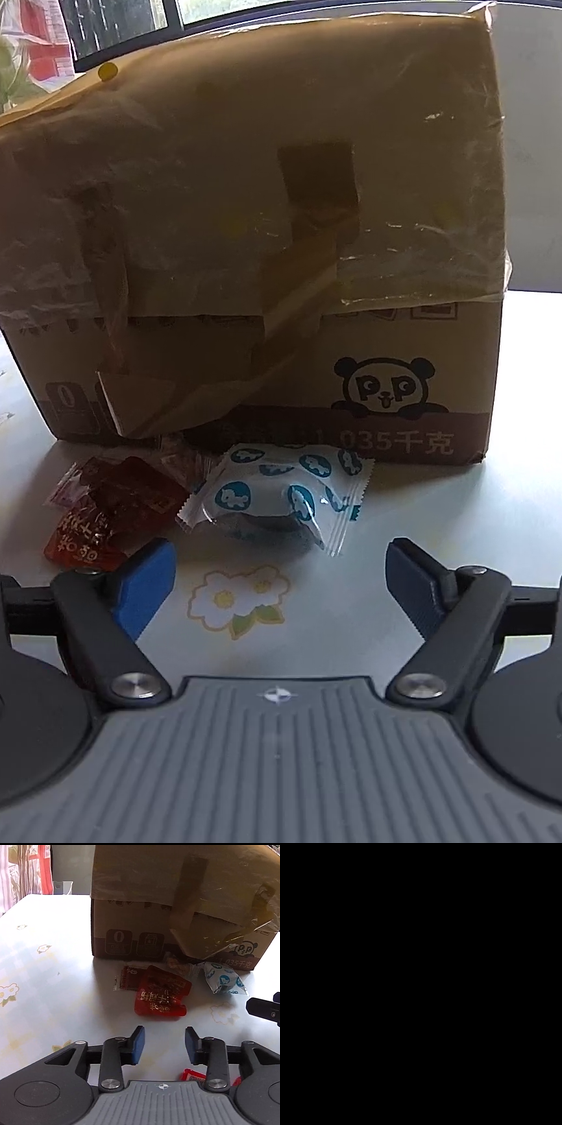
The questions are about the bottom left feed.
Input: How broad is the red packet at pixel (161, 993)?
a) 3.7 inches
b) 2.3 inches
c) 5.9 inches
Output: b)
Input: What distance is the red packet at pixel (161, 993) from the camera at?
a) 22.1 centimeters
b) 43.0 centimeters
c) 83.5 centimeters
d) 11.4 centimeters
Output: a)
